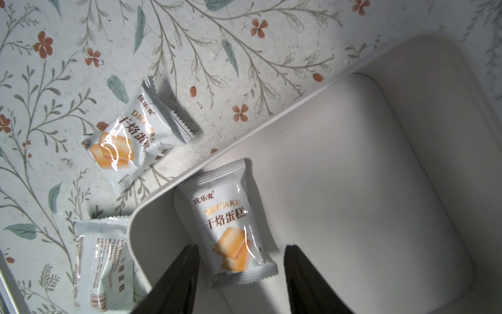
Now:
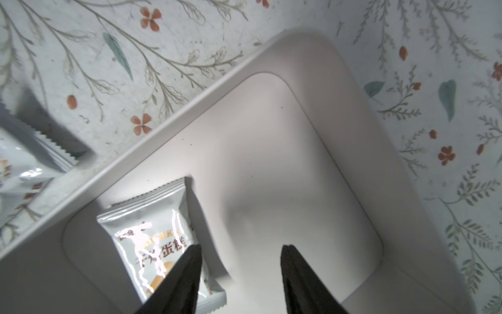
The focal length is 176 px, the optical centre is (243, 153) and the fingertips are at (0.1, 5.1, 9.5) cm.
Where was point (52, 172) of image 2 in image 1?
[179, 142]
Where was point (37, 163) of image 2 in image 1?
[171, 134]
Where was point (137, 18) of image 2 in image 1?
[248, 28]
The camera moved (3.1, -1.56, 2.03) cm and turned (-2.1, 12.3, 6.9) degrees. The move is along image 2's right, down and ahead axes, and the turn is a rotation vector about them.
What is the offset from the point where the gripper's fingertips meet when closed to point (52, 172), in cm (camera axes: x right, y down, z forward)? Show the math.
Same point in image 1: (179, 142)
Lens distortion: small
With the camera's turn undone = (179, 142) rotated by (2.1, -12.3, -6.9) degrees = (130, 145)
Shift in x = 130 - 52 = 78 px
Pixels from centre = 130 - 243 = -113 px
Depth = (focal length * move right - pixels from centre * move ahead) / shift = (176 * 3.1 - (-113) * 2.03) / 78 = (545.6 - (-229.39)) / 78 = 774.99 / 78 = 9.9 cm
Right of the camera = (x - centre x) * depth / focal length = (52 - 243) * 9.9 / 176 = -10.7 cm
Down from the camera = (y - centre y) * depth / focal length = (172 - 153) * 9.9 / 176 = 1.1 cm
From the fingertips = (right, down, depth) - fingertips = (-10.7, 1.1, 9.9) - (0.1, 5.1, 9.5) = (-10.8, -4.0, 0.4) cm
Would closing now pinch that exact spot? no
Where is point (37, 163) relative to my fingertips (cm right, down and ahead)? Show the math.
Same point in image 1: (171, 134)
Lens distortion: small
With the camera's turn undone = (171, 134) rotated by (2.1, -12.3, -6.9) degrees = (119, 137)
Shift in x = 119 - 37 = 82 px
Pixels from centre = 119 - 243 = -124 px
Depth = (focal length * move right - pixels from centre * move ahead) / shift = (176 * 3.1 - (-124) * 2.03) / 82 = (545.6 - (-251.72)) / 82 = 797.32 / 82 = 9.7 cm
Right of the camera = (x - centre x) * depth / focal length = (37 - 243) * 9.7 / 176 = -11.4 cm
Down from the camera = (y - centre y) * depth / focal length = (163 - 153) * 9.7 / 176 = 0.6 cm
From the fingertips = (right, down, depth) - fingertips = (-11.4, 0.6, 9.7) - (0.1, 5.1, 9.5) = (-11.5, -4.5, 0.2) cm
Would closing now pinch that exact spot? no
